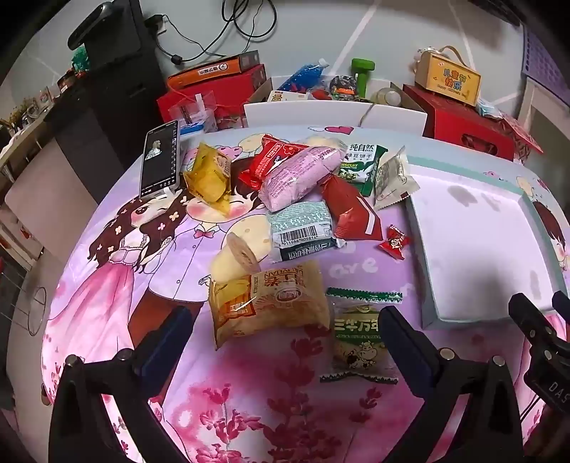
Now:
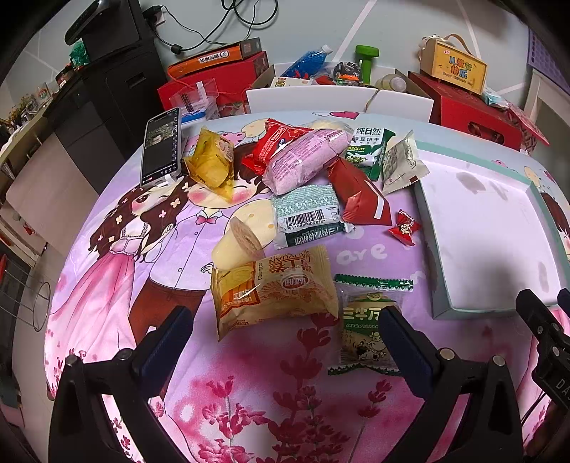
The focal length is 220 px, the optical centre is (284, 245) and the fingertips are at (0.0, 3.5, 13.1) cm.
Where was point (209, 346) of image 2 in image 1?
[206, 354]
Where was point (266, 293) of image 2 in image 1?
[261, 305]
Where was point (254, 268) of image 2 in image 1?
[249, 281]
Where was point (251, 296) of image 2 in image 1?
[247, 308]
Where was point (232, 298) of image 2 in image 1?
[229, 310]
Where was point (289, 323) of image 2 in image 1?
[283, 333]
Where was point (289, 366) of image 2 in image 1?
[283, 374]
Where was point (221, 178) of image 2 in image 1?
[218, 193]
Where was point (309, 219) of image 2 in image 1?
[302, 235]
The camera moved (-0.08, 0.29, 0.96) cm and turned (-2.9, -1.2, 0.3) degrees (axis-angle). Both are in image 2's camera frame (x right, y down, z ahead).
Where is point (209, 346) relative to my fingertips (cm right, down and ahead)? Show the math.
Match in image 1: (206, 354)
Lens distortion: too large to triangulate
Depth by eye: about 16.2 cm
Right of the camera: about -6.3 cm
Down from the camera: about 8.4 cm
From the fingertips = (right, down, depth) - fingertips = (-6.3, 8.4, 16.2) - (0.0, 3.5, 13.1) = (-6.3, 4.9, 3.1) cm
Between the fingers? no
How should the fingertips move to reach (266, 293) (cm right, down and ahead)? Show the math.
Match in image 1: (261, 305)
Lens distortion: small
Corrected for the turn = (261, 305) rotated by (2.9, 1.2, -0.3) degrees = (266, 293)
Disparity in x = 266 - 266 = 0 px, too small to triangulate
Depth by eye: about 14.4 cm
Right of the camera = (x - centre x) * depth / focal length = (266 - 284) * 14.4 / 220 = -1.2 cm
Down from the camera = (y - centre y) * depth / focal length = (293 - 245) * 14.4 / 220 = 3.1 cm
From the fingertips = (right, down, depth) - fingertips = (-1.2, 3.1, 14.4) - (0.0, 3.5, 13.1) = (-1.2, -0.4, 1.3) cm
Between the fingers? maybe
